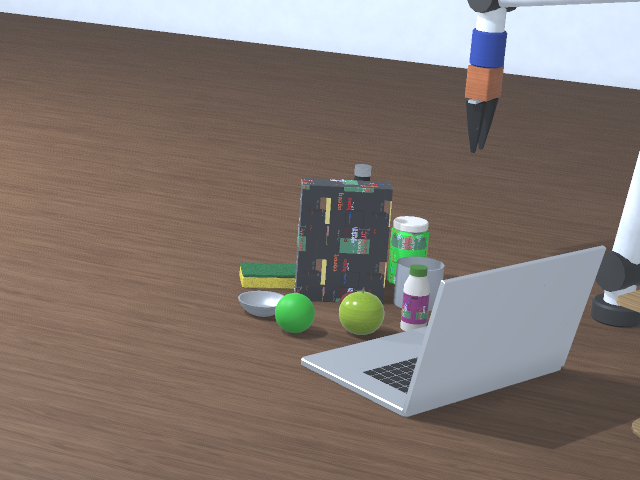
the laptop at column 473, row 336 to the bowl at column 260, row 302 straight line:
0.52 m
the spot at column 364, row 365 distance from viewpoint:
2.05 m
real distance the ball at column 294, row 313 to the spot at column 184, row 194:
0.93 m
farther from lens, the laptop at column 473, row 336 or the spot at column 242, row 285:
The spot at column 242, row 285
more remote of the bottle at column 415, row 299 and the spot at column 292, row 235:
The spot at column 292, row 235
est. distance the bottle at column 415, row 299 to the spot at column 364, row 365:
0.22 m
